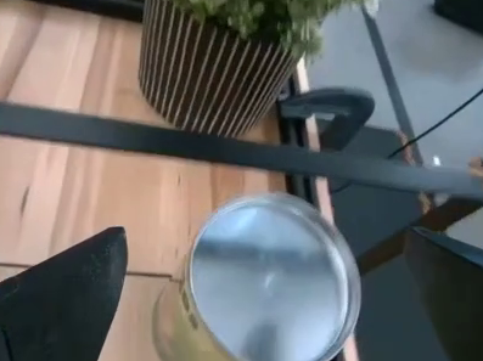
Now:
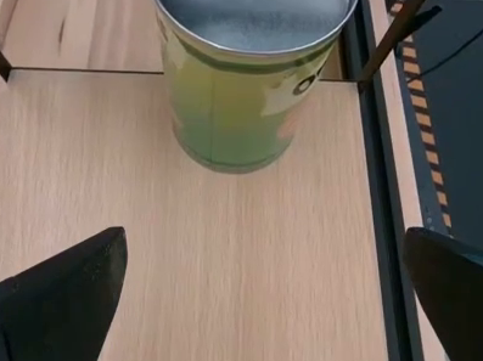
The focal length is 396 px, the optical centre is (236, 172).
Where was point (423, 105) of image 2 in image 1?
hidden
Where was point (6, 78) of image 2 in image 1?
out of view
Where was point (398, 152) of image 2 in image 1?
[347, 346]
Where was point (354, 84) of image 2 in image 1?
hidden
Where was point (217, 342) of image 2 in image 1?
out of view
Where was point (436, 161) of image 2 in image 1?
hidden
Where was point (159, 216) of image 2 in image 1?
out of view
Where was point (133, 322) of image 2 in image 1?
out of view
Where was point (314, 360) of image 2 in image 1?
out of view
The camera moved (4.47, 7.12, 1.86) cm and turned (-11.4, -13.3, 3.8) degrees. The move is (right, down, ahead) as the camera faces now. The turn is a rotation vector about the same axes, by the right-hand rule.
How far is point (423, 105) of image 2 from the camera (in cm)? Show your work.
Same point in image 1: hidden, so can't triangulate
Depth ≈ 120.2 cm
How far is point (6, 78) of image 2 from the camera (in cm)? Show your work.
Same point in image 1: out of view, so can't triangulate
Depth ≈ 21.7 cm
